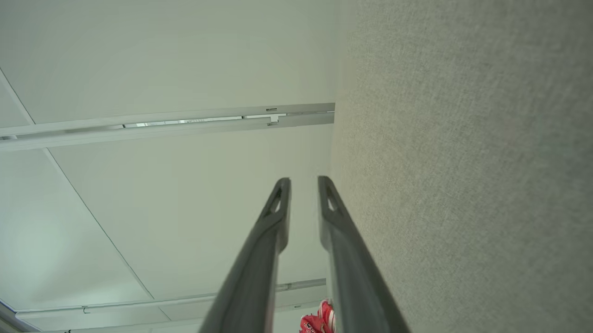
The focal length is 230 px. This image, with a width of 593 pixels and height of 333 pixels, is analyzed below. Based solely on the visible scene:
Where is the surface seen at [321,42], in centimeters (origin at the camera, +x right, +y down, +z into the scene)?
(6.8, -35.5, 65.9)

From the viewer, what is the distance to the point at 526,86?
0.101 meters

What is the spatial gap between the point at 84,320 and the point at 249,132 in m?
1.414

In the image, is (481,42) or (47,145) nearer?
(481,42)

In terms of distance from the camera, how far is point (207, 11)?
1.902 feet

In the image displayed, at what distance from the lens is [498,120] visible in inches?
4.56

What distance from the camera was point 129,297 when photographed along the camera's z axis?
3.547 ft

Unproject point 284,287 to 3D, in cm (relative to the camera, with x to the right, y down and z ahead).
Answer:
(-7.7, 69.4, 129.3)

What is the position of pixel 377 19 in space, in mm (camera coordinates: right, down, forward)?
(80, -146, 227)

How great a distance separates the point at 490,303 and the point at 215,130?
72.8 centimetres

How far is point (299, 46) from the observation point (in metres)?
0.656

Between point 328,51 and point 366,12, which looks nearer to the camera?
point 366,12

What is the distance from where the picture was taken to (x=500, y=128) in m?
0.116

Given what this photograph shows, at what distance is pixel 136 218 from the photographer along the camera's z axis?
84.9 cm

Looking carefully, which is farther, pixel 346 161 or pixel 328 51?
pixel 328 51

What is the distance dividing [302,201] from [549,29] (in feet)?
2.905

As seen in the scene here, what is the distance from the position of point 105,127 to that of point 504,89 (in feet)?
2.966

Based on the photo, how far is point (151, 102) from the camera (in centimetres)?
67.7

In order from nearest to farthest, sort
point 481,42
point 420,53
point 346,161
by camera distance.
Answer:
point 481,42 < point 420,53 < point 346,161

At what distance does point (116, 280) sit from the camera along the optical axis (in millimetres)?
1008

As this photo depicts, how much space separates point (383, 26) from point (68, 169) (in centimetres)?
98.7

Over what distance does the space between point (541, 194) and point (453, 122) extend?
2.38 inches

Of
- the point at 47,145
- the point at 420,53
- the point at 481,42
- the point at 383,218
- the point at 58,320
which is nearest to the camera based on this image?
the point at 481,42
